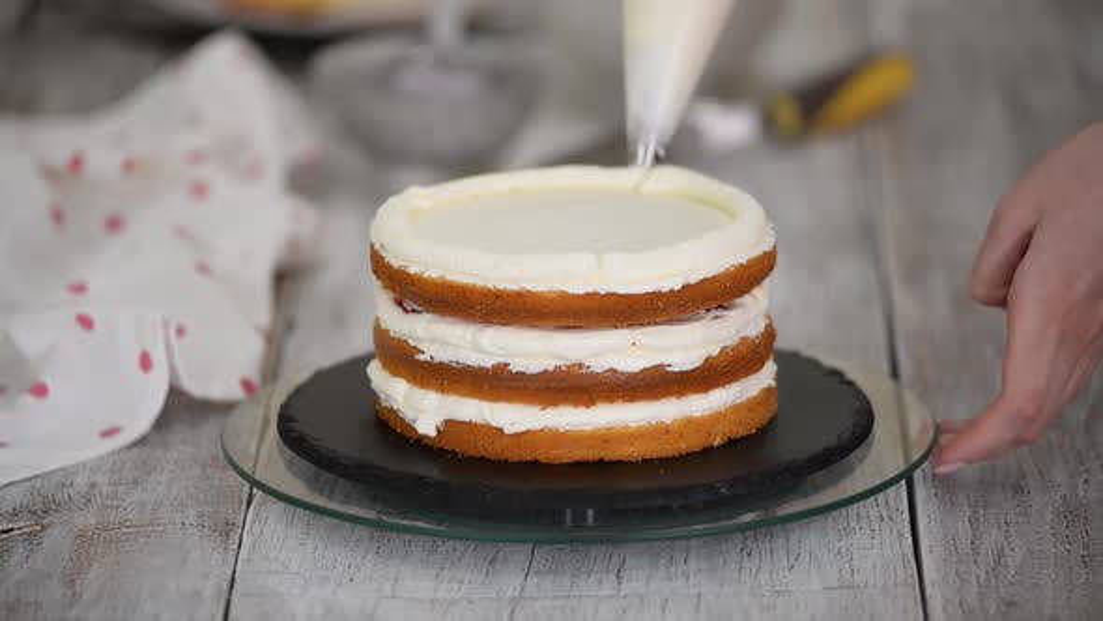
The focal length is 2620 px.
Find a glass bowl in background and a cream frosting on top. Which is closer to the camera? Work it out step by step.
Glass bowl in background: at (429, 100), depth ≈ 172.0 cm
Cream frosting on top: at (574, 231), depth ≈ 110.9 cm
Compare the depths: 110.9 < 172.0
Closer: cream frosting on top
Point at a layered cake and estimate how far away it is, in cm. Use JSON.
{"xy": [574, 313], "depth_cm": 105.2}
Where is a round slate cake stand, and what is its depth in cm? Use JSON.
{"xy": [582, 487], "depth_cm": 104.0}
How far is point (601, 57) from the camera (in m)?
1.97
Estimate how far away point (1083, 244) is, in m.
1.06
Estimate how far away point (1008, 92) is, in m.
1.93
